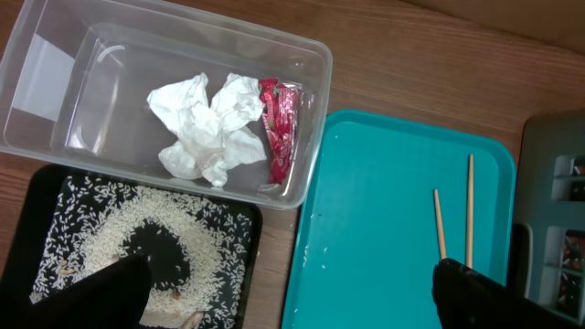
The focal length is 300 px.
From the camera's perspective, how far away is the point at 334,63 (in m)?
0.434

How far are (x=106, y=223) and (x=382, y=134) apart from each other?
0.388 meters

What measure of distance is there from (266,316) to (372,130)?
29.2 centimetres

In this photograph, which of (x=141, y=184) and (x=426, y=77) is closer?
(x=141, y=184)

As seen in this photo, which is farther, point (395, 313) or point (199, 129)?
point (395, 313)

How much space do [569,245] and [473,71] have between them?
0.887 ft

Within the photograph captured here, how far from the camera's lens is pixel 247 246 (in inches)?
15.38

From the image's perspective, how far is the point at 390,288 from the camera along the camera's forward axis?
40.7 cm

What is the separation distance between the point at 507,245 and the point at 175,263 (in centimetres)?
46.1

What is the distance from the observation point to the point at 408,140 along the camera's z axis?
0.433 m

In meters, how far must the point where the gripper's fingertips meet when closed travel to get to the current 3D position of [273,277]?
0.319

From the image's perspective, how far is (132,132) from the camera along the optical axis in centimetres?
38.6

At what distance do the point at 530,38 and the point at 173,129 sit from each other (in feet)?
1.868

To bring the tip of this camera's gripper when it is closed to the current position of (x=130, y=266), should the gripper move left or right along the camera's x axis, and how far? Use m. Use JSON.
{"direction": "left", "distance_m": 0.046}

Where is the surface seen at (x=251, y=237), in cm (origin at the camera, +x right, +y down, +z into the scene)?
(-5.5, 9.4, 39.3)

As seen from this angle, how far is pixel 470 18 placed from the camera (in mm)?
464

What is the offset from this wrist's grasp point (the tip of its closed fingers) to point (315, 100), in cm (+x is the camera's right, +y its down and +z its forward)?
(2.9, -11.6, 27.4)

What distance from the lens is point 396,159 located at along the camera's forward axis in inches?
16.84

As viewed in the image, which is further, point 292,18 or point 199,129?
point 292,18

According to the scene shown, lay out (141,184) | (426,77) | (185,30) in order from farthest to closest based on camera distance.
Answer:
(426,77)
(141,184)
(185,30)

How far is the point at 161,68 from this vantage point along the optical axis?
0.398 metres

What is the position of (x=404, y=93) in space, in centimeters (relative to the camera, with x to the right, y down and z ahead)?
(16.6, -10.8, 44.2)

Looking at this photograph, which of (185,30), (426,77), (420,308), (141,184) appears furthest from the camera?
(426,77)

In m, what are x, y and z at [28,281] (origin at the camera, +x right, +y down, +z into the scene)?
(-0.319, 0.139, 0.355)

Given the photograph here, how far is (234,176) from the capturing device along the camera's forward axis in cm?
39.4

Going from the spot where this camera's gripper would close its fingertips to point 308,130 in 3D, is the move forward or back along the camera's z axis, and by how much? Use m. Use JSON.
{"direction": "forward", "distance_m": 0.285}

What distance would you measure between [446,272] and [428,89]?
419mm
